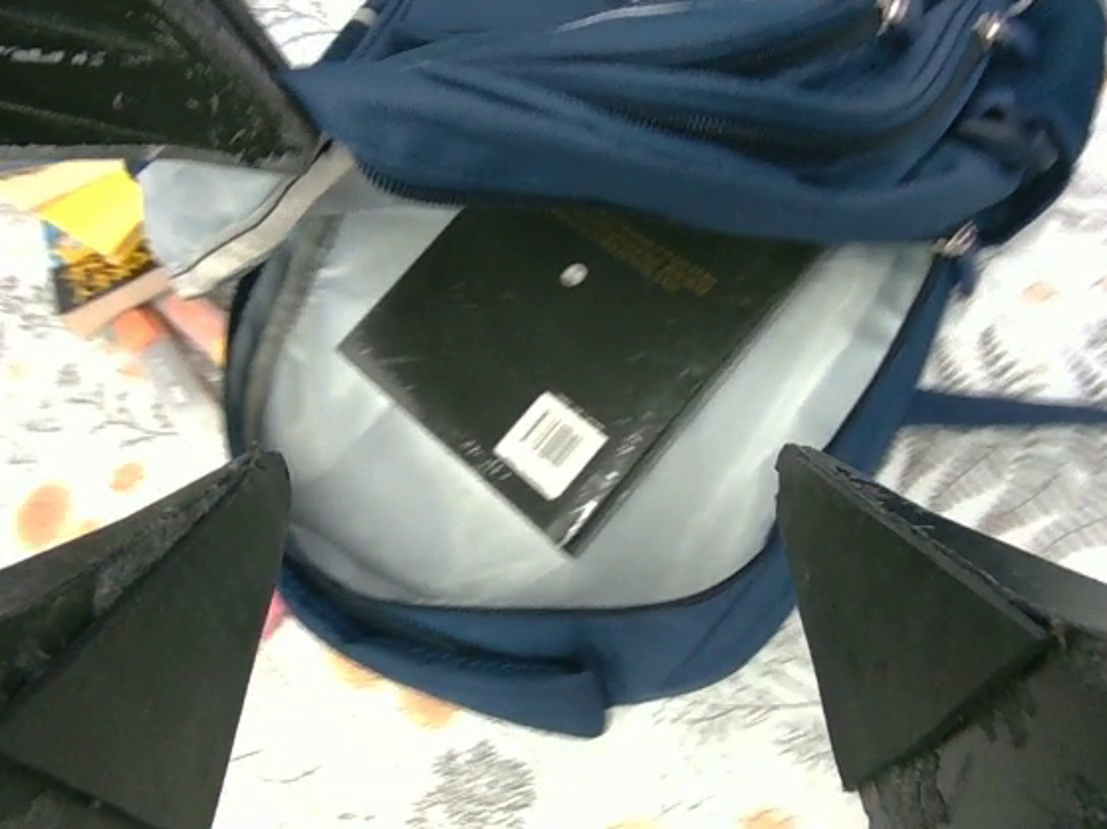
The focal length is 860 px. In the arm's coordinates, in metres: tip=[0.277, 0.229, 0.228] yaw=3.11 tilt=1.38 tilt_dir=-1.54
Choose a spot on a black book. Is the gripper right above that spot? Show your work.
Black book: pixel (578, 354)
Going straight down, the gripper lands at: (674, 633)
Gap right in the image ≈ -0.037 m
Gap up in the image ≈ 0.124 m
Image right, in the arm's axes = (cos(yaw), sin(yaw)) = (cos(3.11), sin(3.11)) = (-1.000, 0.032)
Image up, in the arm's axes = (-sin(yaw), cos(yaw)) = (-0.032, -1.000)
Move = gap right * image right + gap up * image up = -0.037 * (-1.000, 0.032) + 0.124 * (-0.032, -1.000) = (0.033, -0.125) m
Goal = tip + move = (0.277, 0.229) + (0.033, -0.125) = (0.310, 0.104) m
Length of the move = sqrt(0.033^2 + (-0.125)^2) = 0.129 m
Lined up (within 0.02 m)? 0.129 >= 0.02, so no
